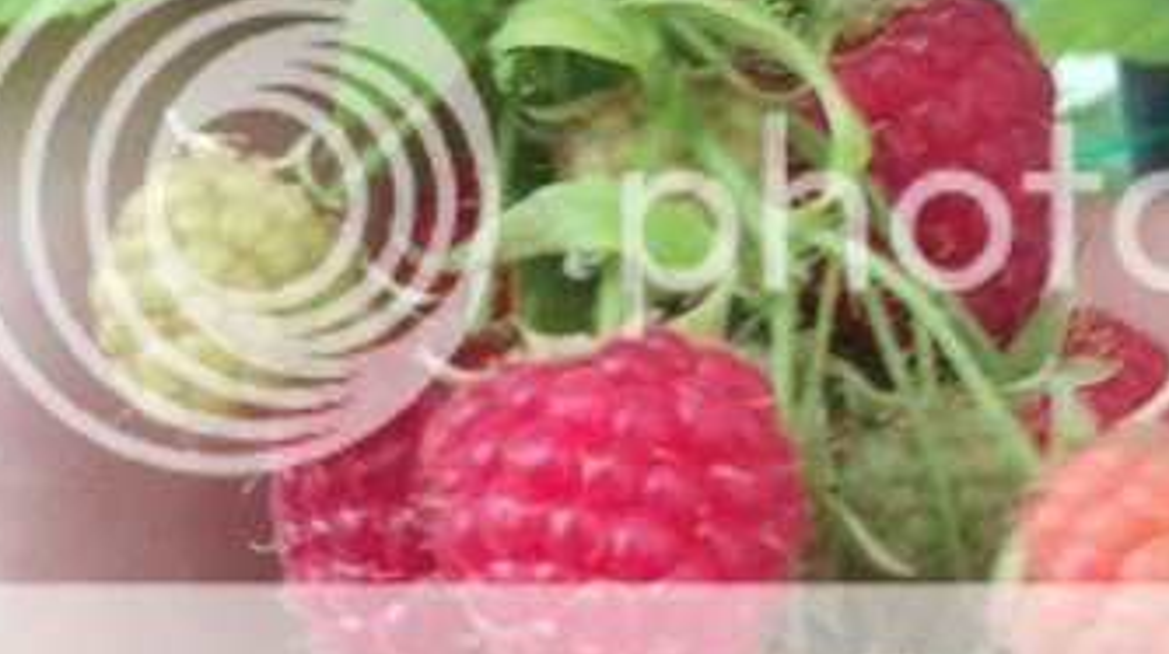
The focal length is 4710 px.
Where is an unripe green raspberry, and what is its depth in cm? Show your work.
Position in the image: (229, 288)
Edge pixels: (211, 421), (246, 148)
Size in pixels = sqrt((246 - 211)**2 + (421 - 148)**2) = 275 px
Physical size ~ 1.5 cm
Depth = focal length * physical size / size in pixels = 4710 * 1.5 / 275 = 25.7 cm
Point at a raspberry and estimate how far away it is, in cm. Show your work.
Position in the image: (617, 512)
Edge pixels: (425, 435), (782, 578)
Size in pixels = sqrt((782 - 425)**2 + (578 - 435)**2) = 385 px
Physical size ~ 2.0 cm
Depth = focal length * physical size / size in pixels = 4710 * 2.0 / 385 = 24.5 cm
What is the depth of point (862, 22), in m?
0.265
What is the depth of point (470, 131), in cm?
25.6
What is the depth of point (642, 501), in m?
0.238
